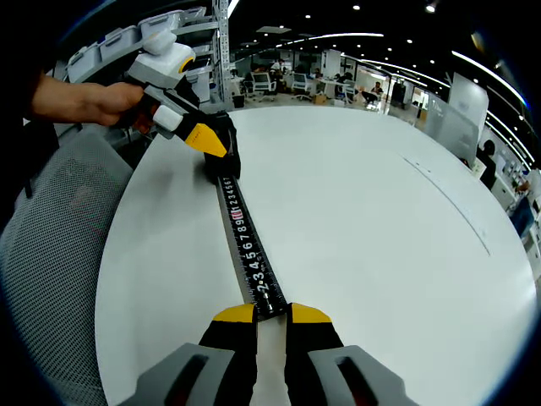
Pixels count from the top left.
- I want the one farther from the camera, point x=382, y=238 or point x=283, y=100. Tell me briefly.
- From the camera's viewpoint, the farther of point x=382, y=238 and point x=283, y=100 is point x=283, y=100.
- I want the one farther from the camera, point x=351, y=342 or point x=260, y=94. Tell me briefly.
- From the camera's viewpoint, the farther of point x=351, y=342 and point x=260, y=94 is point x=260, y=94.
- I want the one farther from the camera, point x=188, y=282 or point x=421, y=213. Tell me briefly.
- From the camera's viewpoint, the farther of point x=188, y=282 and point x=421, y=213 is point x=421, y=213.
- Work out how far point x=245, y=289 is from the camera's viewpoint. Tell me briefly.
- The distance from the camera to point x=245, y=289 is 13 cm.
